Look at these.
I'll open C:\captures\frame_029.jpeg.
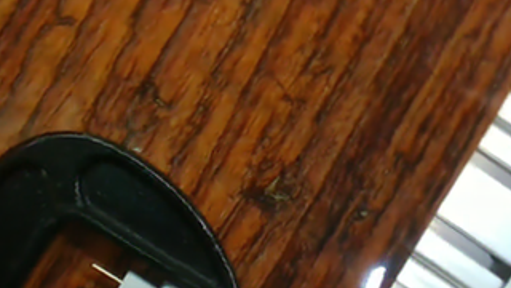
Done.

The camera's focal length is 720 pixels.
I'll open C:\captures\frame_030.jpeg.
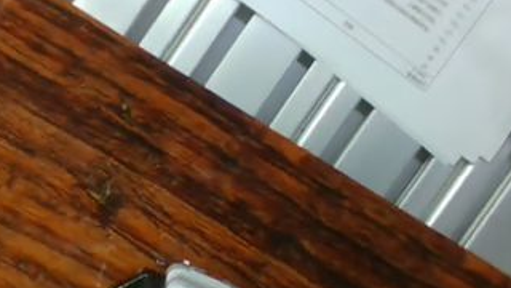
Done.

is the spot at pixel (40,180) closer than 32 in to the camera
yes
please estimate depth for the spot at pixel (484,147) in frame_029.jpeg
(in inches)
Its depth is about 14.7 in.
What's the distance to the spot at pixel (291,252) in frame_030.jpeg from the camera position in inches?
Approximately 14.7 in.
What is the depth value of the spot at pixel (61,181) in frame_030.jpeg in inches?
14.3 in or so.
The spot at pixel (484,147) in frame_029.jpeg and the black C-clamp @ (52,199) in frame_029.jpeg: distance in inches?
Around 8.5 in.
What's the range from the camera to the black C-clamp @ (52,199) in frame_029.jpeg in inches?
That's 13.3 in.
